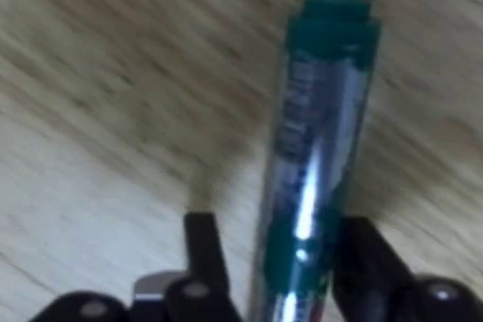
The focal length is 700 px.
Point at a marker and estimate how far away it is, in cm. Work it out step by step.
Location: (318, 139)
Edges: (264, 183), (344, 198)
Apparent size = √((344 - 264)² + (198 - 183)²) = 81 px
Physical size ≈ 1.8 cm
Distance = focal length × physical size / apparent size = 700 × 1.8 / 81 = 15.6 cm
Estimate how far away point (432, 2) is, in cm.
15.5
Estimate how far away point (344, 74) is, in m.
0.14
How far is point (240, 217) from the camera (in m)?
0.18
